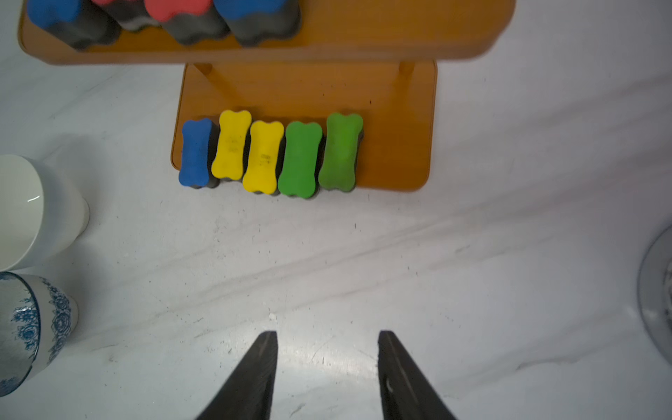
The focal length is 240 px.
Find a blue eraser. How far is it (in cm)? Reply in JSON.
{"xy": [199, 132], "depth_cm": 25.6}
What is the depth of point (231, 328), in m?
0.261
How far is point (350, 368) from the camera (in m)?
0.237
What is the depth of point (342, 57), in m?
0.124
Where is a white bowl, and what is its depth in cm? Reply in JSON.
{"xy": [52, 321], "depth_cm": 25.2}
